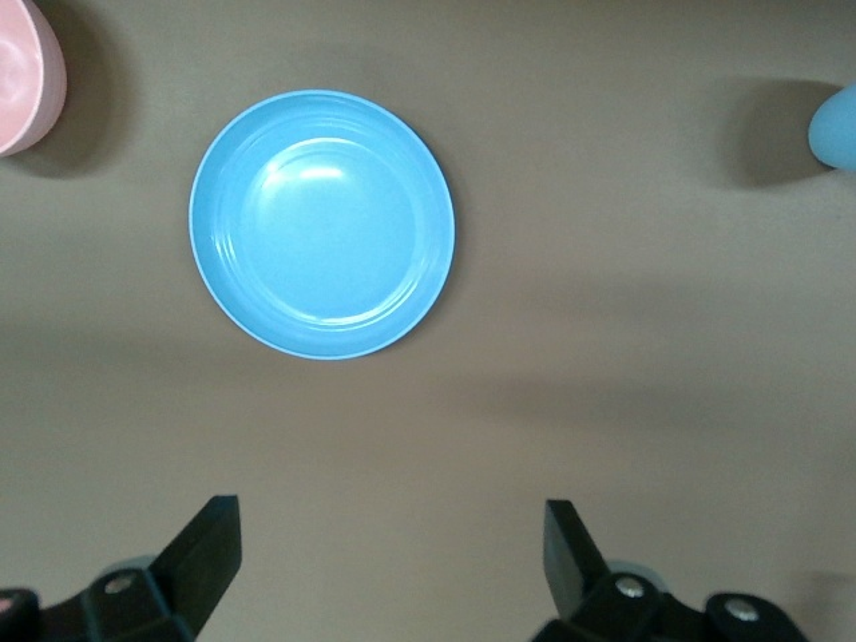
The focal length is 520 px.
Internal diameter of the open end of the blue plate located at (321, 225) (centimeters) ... 19 cm
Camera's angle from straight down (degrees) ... 14°
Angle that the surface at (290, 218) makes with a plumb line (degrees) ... 88°
